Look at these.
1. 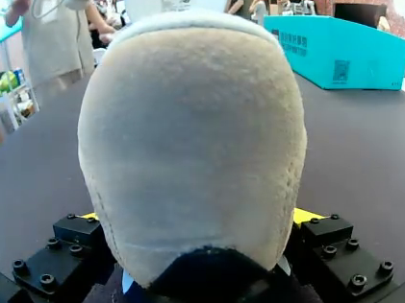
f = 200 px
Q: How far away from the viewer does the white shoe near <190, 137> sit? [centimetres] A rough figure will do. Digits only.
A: 5
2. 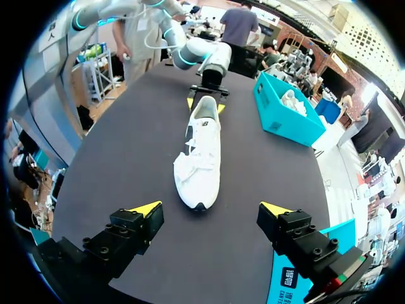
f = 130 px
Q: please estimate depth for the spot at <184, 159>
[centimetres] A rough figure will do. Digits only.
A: 28
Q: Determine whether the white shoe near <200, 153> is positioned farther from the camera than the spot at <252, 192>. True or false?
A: False.
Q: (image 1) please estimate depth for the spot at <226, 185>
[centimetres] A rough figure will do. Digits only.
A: 5
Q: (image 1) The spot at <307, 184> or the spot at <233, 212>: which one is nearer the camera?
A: spot at <233, 212>
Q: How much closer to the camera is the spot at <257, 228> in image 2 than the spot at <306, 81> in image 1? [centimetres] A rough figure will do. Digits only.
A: 7
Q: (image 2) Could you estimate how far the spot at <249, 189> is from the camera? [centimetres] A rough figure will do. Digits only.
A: 35
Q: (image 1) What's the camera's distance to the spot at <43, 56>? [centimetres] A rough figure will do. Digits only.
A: 61
